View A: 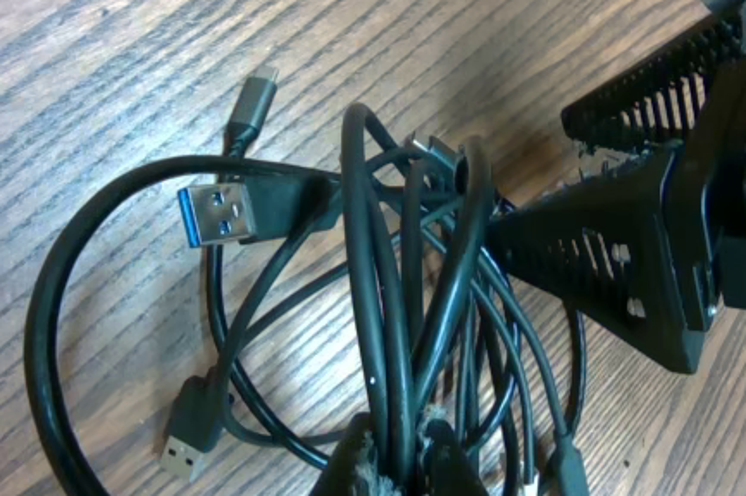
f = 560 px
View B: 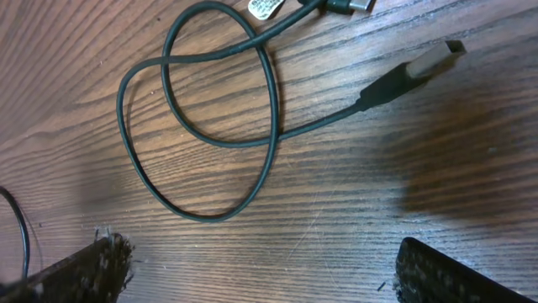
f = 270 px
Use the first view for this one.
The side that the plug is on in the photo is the left.
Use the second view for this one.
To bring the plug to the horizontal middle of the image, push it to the left.
